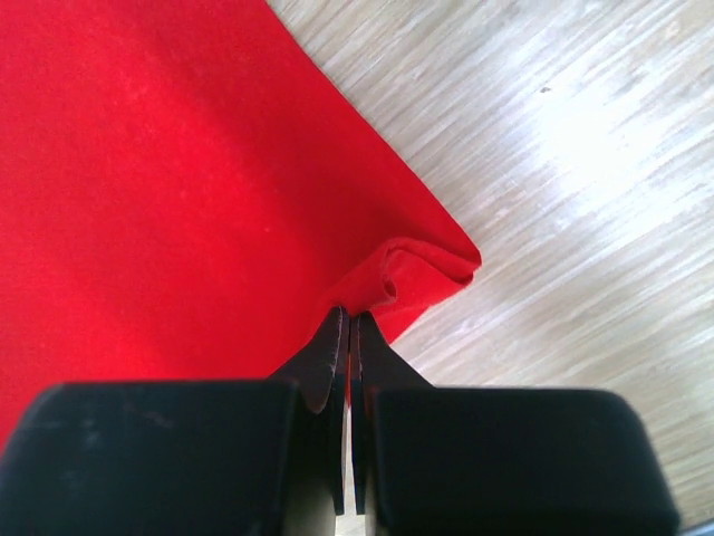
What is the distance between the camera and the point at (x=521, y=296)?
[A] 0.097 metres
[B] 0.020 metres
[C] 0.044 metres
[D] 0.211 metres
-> [D]
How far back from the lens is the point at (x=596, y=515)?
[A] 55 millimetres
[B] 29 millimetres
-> [B]
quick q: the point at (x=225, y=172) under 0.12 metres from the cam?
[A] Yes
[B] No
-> [B]
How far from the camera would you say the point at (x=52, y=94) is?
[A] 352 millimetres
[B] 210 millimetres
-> [B]
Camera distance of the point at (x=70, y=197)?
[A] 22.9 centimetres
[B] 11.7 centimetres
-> [A]
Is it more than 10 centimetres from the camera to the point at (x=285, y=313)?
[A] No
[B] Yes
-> [B]
